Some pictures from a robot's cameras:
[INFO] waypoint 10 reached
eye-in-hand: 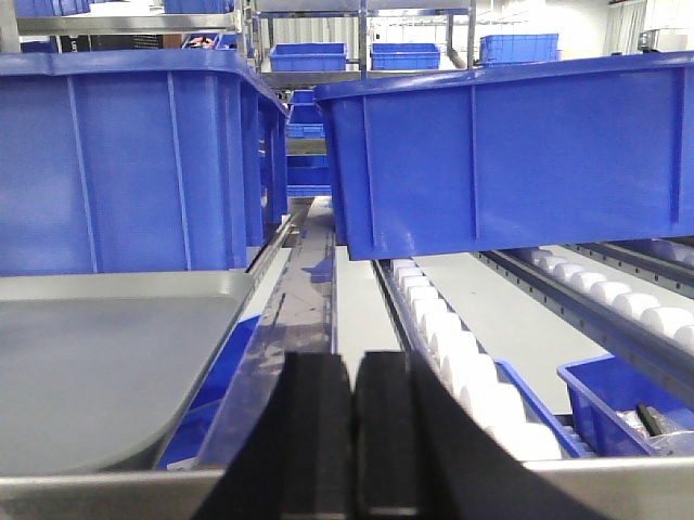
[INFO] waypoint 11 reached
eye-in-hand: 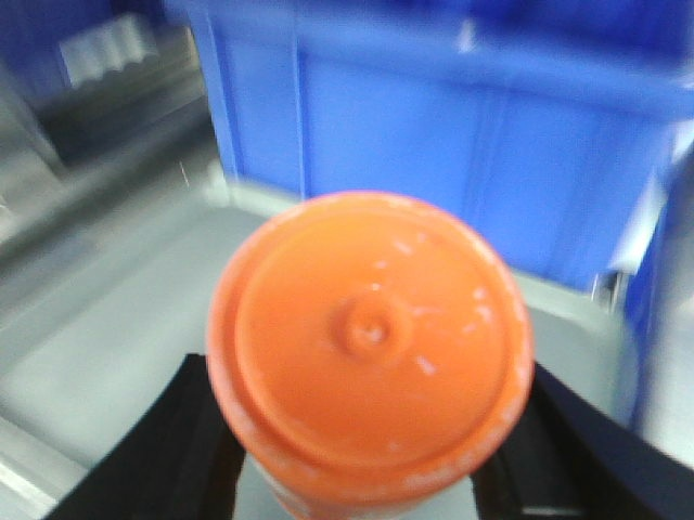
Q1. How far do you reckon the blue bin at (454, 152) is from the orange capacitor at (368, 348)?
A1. 29.4 cm

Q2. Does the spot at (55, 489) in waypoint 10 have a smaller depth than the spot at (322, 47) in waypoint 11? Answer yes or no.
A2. Yes

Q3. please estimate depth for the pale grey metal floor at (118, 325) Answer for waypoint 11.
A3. 36.2 cm

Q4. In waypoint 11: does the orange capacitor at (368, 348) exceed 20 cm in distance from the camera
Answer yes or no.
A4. No

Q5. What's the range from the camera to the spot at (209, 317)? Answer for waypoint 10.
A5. 33.1 cm

